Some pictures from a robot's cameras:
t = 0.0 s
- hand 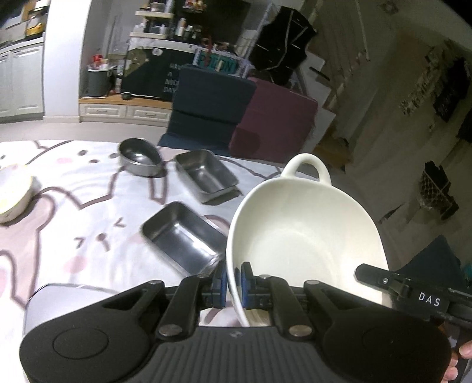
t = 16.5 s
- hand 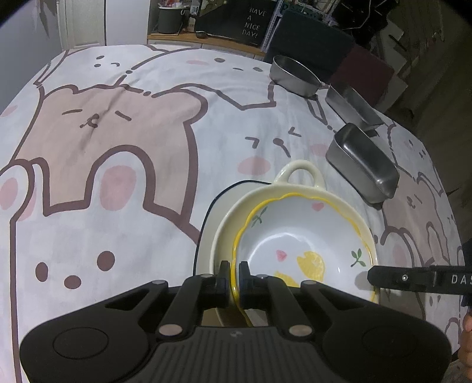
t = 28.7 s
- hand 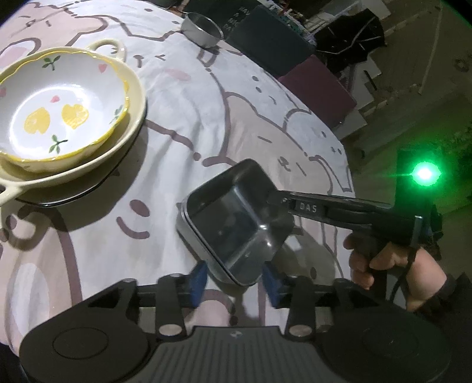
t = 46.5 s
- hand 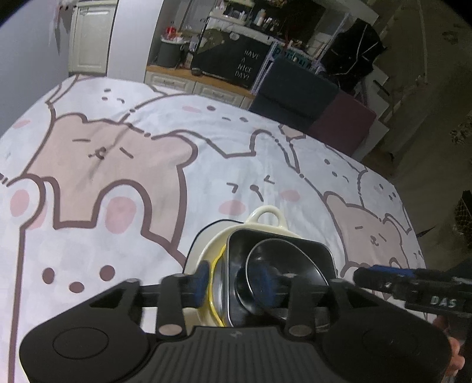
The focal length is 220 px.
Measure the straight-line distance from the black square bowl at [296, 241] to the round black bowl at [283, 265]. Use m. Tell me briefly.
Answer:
0.03 m or so.
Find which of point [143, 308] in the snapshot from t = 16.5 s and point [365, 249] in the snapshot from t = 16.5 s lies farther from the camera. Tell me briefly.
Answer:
Farther: point [365, 249] in the snapshot from t = 16.5 s
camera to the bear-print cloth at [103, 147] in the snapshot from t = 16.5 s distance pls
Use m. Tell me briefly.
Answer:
Looks like 0.24 m.
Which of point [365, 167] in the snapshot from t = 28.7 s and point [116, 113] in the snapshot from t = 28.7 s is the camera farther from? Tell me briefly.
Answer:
point [365, 167] in the snapshot from t = 28.7 s
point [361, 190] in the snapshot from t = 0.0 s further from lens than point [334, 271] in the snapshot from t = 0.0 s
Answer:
Yes
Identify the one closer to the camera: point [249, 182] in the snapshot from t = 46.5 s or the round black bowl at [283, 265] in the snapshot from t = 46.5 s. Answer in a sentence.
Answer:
The round black bowl at [283, 265] in the snapshot from t = 46.5 s is nearer.
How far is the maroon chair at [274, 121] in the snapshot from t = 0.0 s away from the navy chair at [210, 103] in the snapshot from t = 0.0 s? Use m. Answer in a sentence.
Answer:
I get 1.01 m.
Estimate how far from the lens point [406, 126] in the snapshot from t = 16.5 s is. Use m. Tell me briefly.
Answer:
Approximately 2.04 m.
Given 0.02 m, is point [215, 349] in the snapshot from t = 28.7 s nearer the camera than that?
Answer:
No
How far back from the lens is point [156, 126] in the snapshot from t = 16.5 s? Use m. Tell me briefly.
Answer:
0.27 m from the camera.
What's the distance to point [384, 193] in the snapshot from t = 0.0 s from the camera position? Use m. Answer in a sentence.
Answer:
Point [384, 193] in the snapshot from t = 0.0 s sits about 2.20 m away.
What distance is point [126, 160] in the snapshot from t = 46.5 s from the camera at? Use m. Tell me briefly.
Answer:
0.33 m from the camera.
